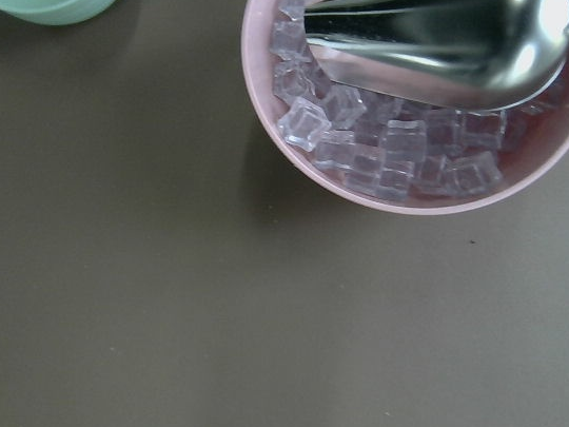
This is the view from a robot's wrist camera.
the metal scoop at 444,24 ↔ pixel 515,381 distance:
24 cm.
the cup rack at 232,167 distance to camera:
Not in view.
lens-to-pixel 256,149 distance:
37 cm.
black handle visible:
N.
